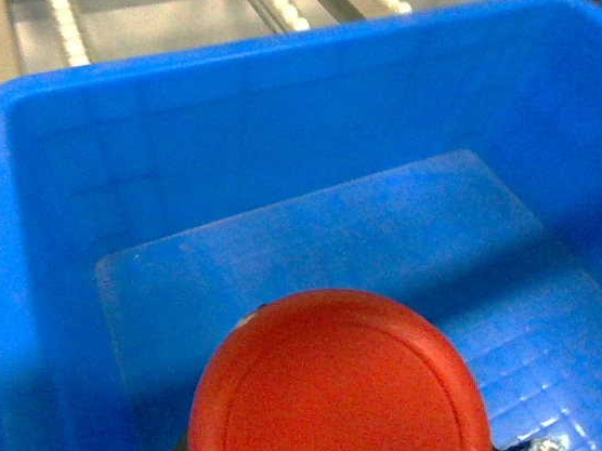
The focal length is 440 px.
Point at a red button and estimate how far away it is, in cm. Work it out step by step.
Location: (339, 401)
Edge pixels: (194, 396), (481, 396)
Apparent size = 481 - 194 = 287 px
Real size ≈ 4.3 cm
Distance from the camera = focal length * real size / apparent size = 440 * 4.3 / 287 = 6.6 cm
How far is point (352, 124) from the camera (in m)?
0.335
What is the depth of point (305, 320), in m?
0.065
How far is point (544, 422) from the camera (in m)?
0.311
